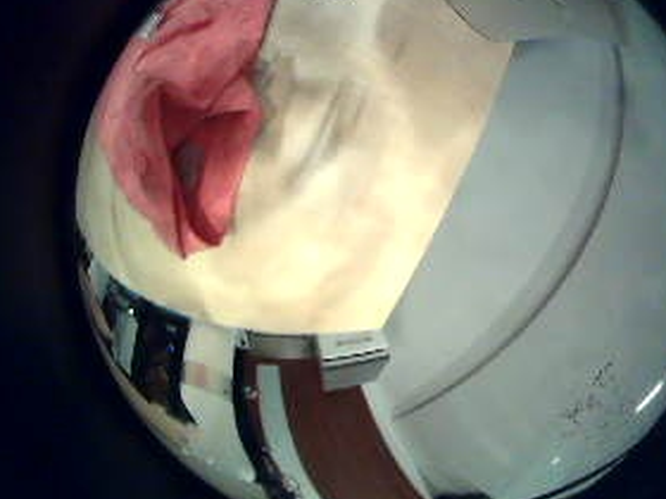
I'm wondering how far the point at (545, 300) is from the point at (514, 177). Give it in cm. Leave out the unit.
43.1
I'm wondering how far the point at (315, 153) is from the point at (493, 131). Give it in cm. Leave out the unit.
71.9
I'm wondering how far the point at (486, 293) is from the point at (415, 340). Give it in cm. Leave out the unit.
50.3
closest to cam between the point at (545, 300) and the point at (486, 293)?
point at (545, 300)
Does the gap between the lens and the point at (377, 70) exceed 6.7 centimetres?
yep
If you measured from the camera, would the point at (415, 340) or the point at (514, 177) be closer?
point at (514, 177)
